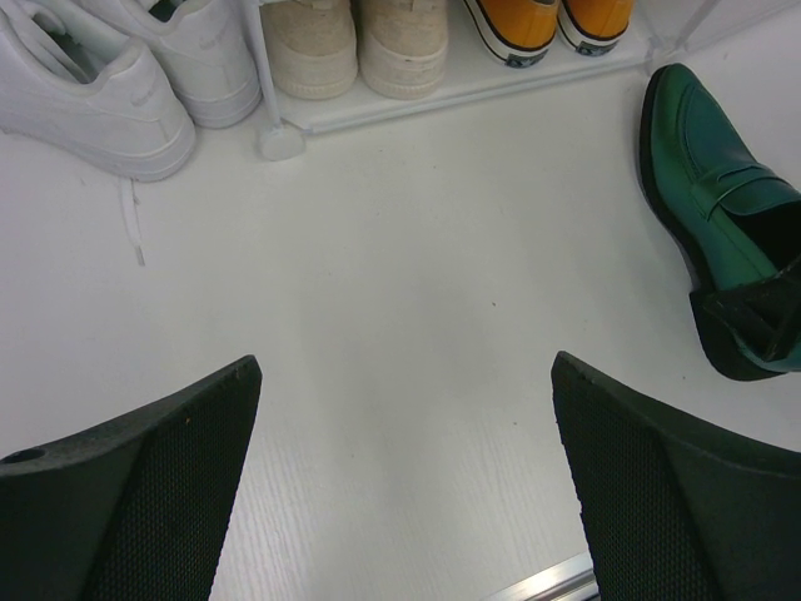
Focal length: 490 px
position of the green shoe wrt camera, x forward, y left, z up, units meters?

(0.393, -0.261, 0.073)

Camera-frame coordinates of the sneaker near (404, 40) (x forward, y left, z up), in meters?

(0.402, 0.002, 0.215)

